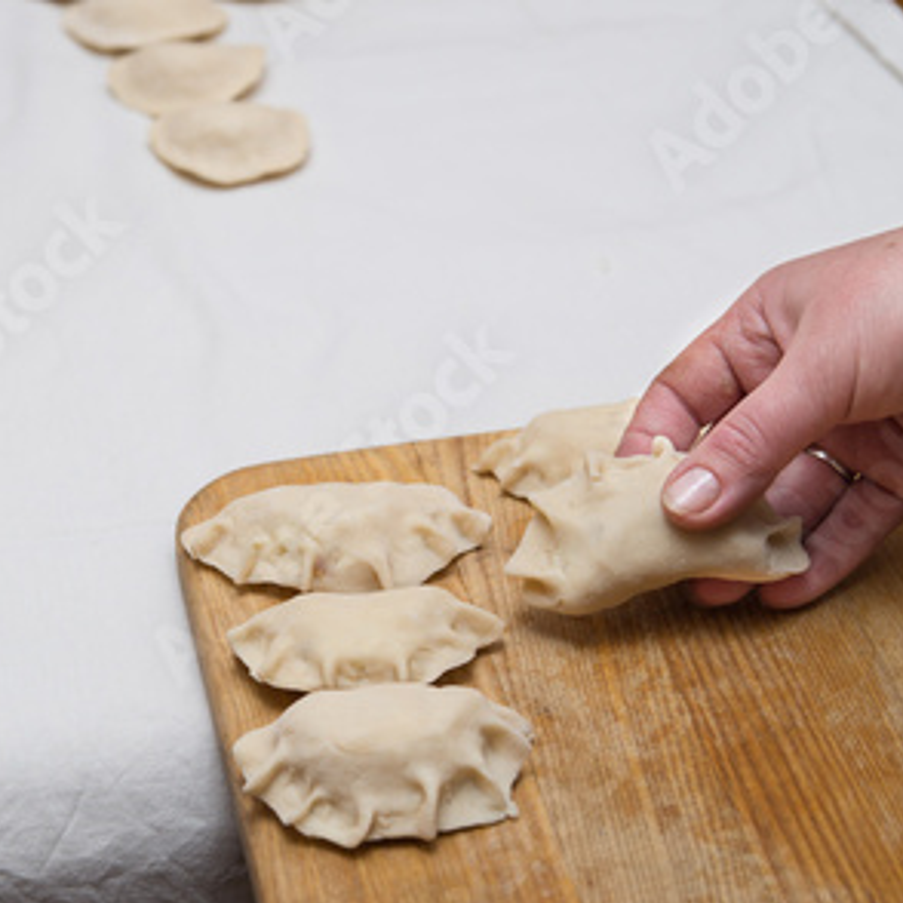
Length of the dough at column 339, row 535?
Roughly 93 millimeters at its longest.
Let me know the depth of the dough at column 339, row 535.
Its depth is about 663 millimeters.
